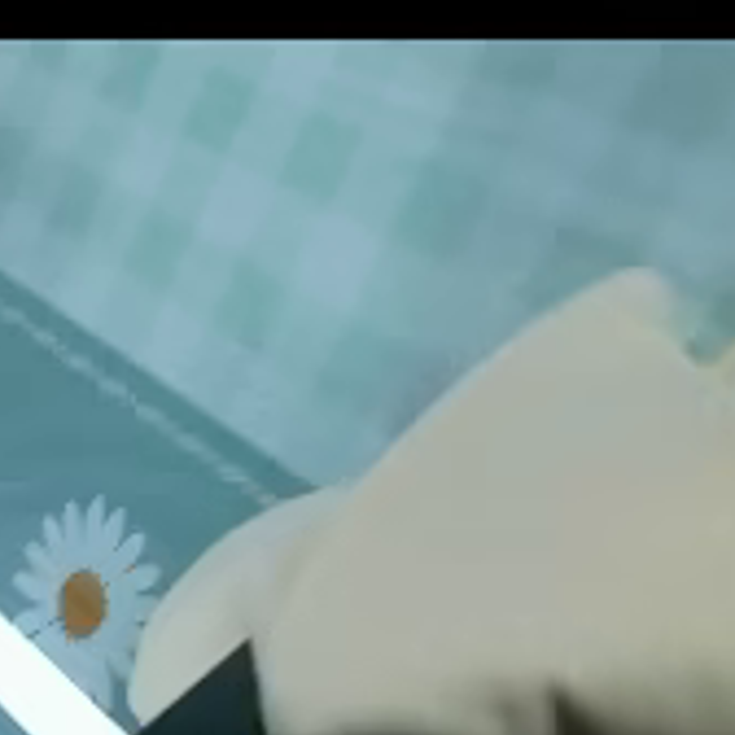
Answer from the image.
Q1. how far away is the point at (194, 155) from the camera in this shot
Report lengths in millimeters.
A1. Maybe 579 millimeters.

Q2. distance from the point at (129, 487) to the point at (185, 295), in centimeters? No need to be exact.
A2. approx 12 centimeters

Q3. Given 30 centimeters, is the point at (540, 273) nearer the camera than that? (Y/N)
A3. N

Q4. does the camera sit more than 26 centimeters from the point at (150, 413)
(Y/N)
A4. Y

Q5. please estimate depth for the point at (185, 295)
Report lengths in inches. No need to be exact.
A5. The depth is 22 inches.

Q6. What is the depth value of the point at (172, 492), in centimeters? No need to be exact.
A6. Approximately 55 centimeters.

